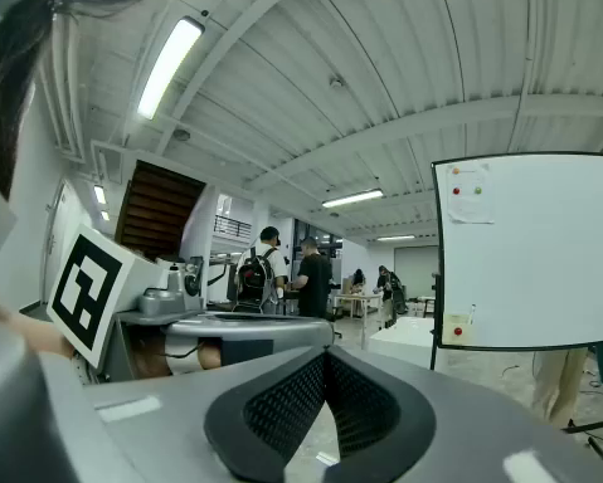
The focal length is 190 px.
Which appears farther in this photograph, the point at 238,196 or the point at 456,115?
the point at 238,196

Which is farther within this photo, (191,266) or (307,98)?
(191,266)

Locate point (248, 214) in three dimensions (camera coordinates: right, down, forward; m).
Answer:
(-1.116, -0.574, 4.015)

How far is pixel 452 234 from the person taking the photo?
643 mm

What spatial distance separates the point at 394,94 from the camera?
1420 millimetres

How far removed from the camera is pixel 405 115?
1601 millimetres

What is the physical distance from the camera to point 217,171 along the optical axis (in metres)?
2.861

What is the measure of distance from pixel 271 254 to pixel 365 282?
3.045m

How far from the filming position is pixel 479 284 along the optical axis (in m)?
0.536

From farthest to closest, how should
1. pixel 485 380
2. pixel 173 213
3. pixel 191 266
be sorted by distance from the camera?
pixel 173 213, pixel 191 266, pixel 485 380

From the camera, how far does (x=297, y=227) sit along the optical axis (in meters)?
4.228

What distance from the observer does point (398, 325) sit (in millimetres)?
1936

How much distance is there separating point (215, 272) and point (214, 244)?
927 millimetres

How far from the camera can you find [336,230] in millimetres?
4092

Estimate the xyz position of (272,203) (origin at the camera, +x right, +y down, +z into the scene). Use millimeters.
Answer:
(-543, -715, 3557)

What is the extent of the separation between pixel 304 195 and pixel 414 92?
2.594 m

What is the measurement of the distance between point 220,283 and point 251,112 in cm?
258.5

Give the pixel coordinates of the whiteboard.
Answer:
(545, 249)
